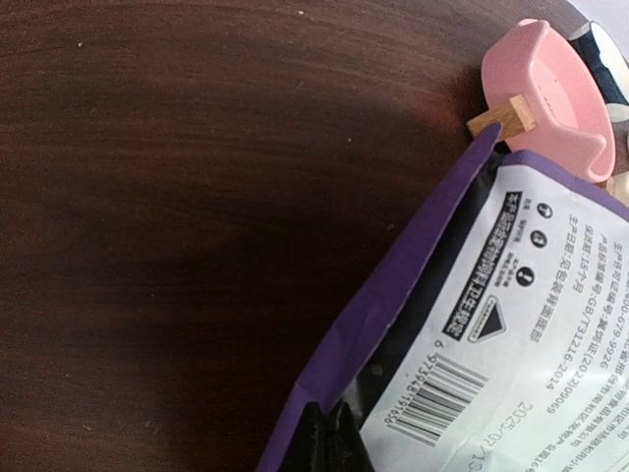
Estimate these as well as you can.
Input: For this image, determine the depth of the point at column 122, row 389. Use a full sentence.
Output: From where the picture was taken, the point at column 122, row 389 is about 11.7cm away.
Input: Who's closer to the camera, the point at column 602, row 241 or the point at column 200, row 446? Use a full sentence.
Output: Between the point at column 602, row 241 and the point at column 200, row 446, the one that comes first in depth is the point at column 602, row 241.
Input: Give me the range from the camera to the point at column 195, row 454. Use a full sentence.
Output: The point at column 195, row 454 is at a depth of 12.3cm.
